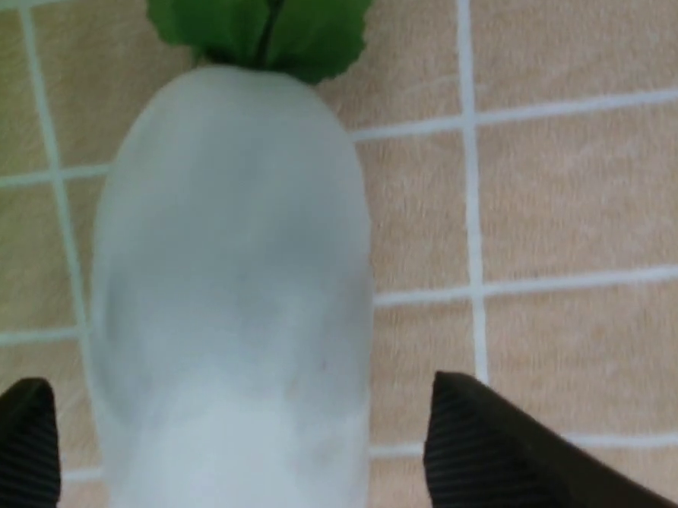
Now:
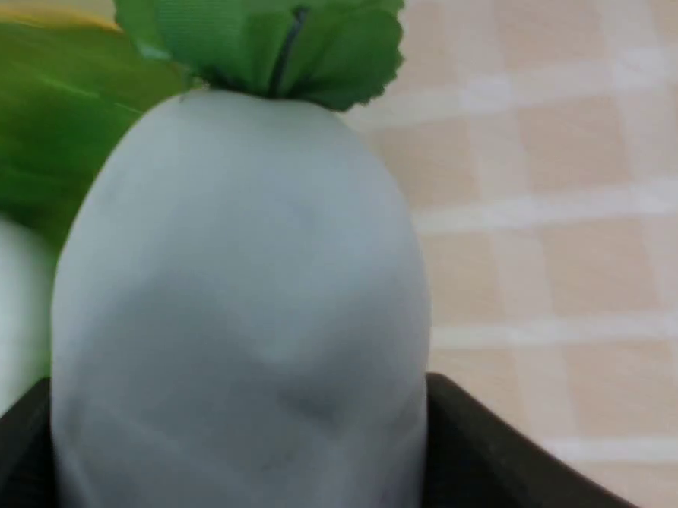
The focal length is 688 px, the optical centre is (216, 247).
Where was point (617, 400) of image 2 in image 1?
[441, 259]
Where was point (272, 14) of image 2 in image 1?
moved
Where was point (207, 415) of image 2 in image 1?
out of view
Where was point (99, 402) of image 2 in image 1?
moved
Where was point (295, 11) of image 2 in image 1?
moved
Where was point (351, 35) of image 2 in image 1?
moved
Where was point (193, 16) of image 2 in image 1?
moved
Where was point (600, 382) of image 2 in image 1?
[420, 237]
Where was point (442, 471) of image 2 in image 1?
on the gripper
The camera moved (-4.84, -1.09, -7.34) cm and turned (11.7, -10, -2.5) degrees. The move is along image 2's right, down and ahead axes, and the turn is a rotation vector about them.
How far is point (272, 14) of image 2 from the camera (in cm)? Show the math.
Same point in image 1: it moved, so can't triangulate
Depth by eye ≈ 9.7 cm
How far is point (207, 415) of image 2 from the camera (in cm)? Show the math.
Same point in image 1: out of view, so can't triangulate
Depth by eye ≈ 9.1 cm
